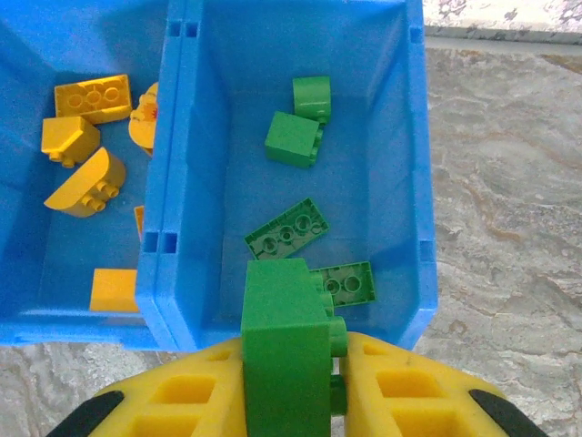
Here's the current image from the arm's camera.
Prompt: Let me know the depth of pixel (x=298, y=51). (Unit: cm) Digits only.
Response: 27.3

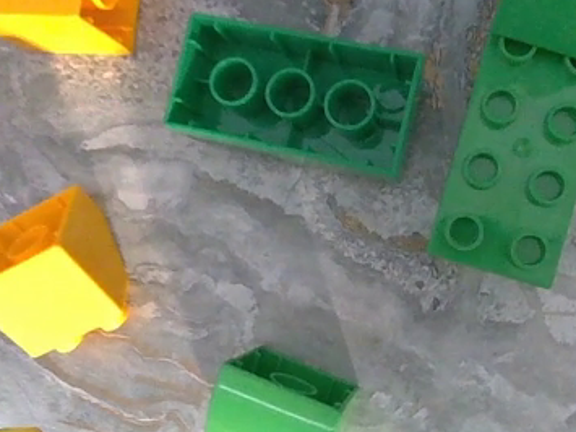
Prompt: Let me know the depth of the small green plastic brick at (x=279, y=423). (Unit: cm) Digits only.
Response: 15.0

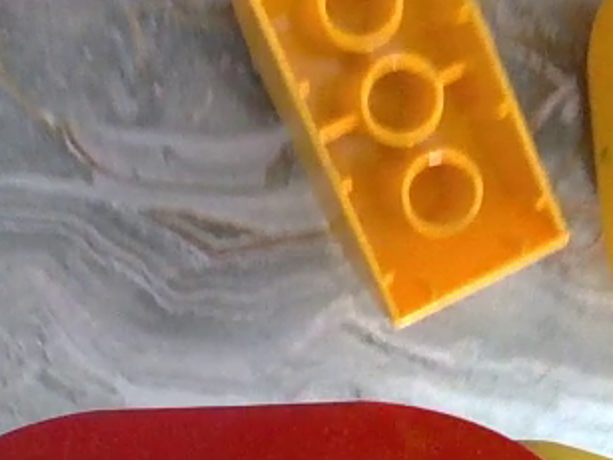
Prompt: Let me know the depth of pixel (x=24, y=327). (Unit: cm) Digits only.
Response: 13.7

